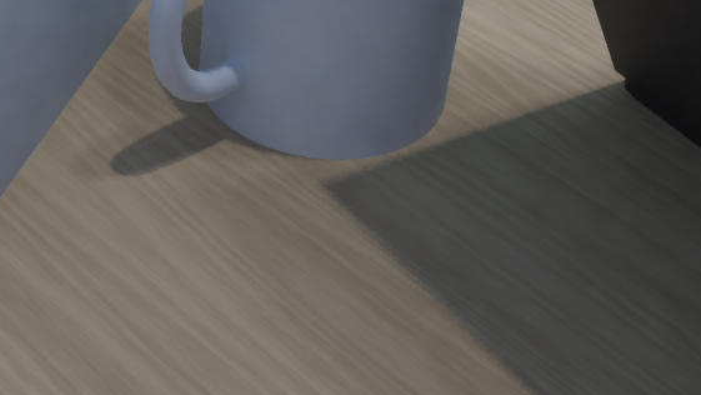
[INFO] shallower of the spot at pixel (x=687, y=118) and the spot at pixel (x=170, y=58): the spot at pixel (x=170, y=58)
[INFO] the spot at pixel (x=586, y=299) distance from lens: 0.446 m
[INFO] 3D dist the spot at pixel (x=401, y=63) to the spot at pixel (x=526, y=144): 0.061 m
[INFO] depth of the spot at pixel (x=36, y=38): 0.447 m
